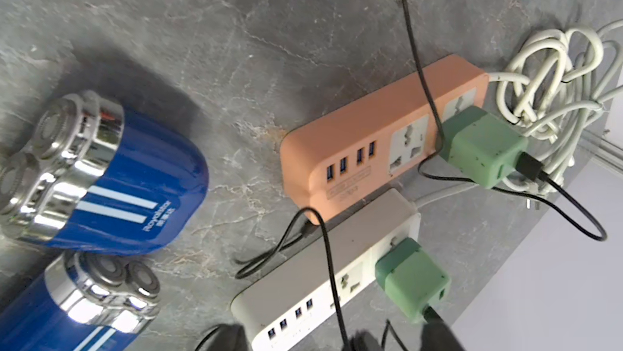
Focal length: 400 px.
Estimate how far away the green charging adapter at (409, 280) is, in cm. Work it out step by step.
Actual span: about 4.3 cm
Opposite edges: (391, 298), (432, 259)
Apparent span = sqrt((432 - 391)^2 + (298 - 259)^2) = 57 px
Distance = focal length * actual span / apparent span = 400 * 4.3 / 57 = 30.2 cm
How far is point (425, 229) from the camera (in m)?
0.43
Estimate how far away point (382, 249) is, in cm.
31.8
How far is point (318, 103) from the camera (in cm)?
24.0
